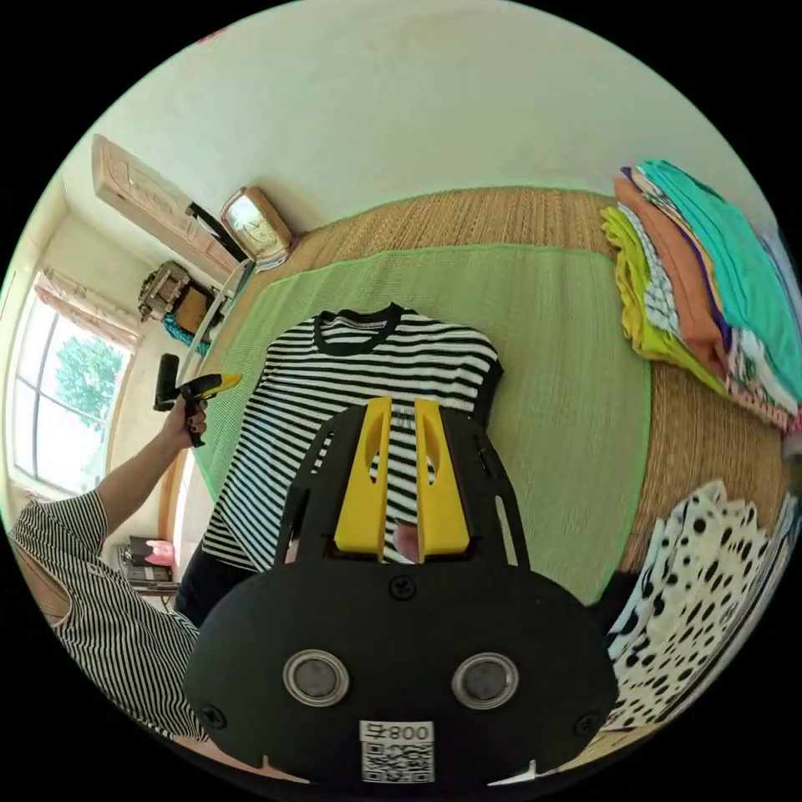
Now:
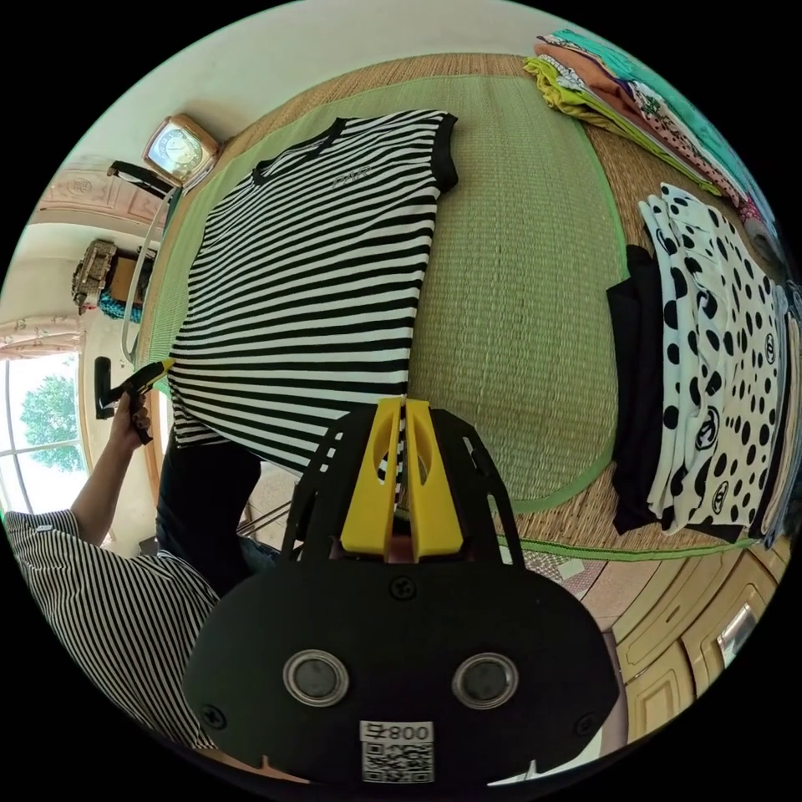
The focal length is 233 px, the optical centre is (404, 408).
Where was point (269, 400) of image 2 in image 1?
hidden
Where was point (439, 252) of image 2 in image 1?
hidden
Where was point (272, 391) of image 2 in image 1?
hidden
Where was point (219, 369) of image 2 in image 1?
[265, 524]
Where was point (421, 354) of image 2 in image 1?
hidden
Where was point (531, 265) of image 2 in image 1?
hidden
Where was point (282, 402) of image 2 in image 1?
hidden
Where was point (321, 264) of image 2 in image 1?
hidden
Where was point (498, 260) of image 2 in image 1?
hidden
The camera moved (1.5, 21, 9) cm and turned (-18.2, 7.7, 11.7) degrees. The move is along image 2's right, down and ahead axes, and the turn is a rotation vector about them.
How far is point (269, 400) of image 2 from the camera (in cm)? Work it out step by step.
Match in image 1: hidden, so can't triangulate
Depth ~ 25.2 cm
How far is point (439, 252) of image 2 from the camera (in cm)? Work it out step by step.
Match in image 1: hidden, so can't triangulate
Depth ~ 18.1 cm
